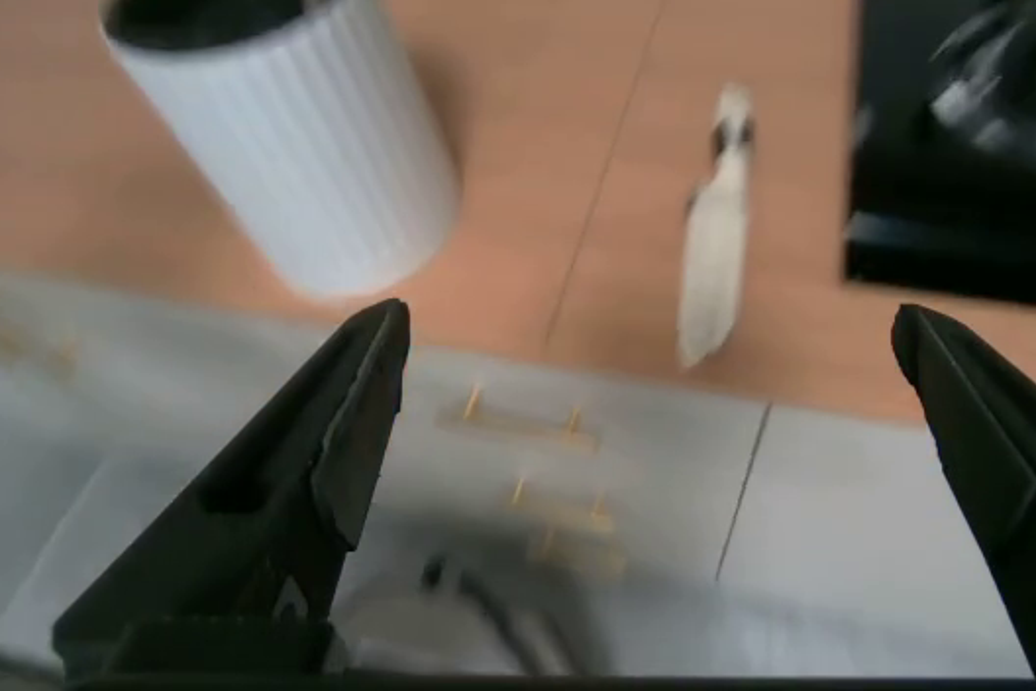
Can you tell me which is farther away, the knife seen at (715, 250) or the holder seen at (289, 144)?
the knife
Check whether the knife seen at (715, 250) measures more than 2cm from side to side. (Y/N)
Y
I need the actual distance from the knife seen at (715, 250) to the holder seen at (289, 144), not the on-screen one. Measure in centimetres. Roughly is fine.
26cm
